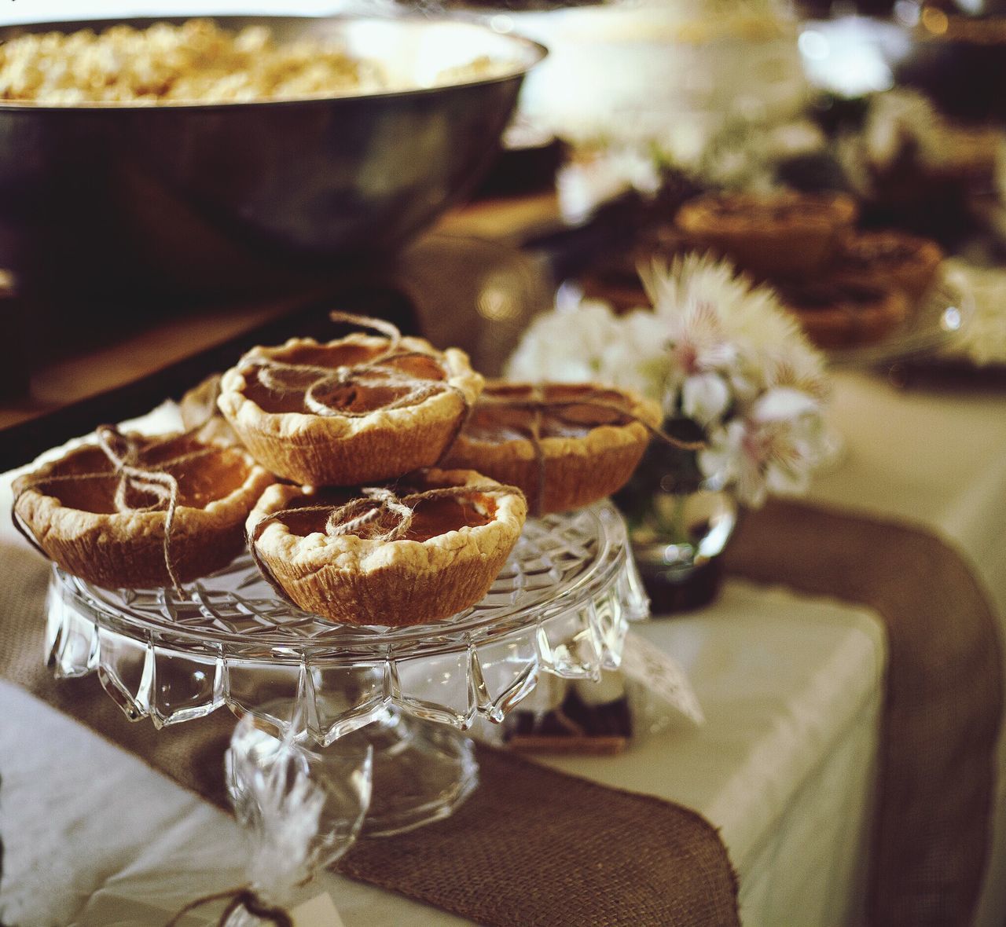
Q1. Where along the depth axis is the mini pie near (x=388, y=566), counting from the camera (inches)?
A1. Roughly 21.4 in

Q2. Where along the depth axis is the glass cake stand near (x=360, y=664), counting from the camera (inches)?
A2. Roughly 22.4 in

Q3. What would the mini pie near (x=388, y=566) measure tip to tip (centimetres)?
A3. Roughly 9.3 cm

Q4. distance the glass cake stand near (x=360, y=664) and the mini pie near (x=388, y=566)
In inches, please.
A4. Roughly 1.8 in

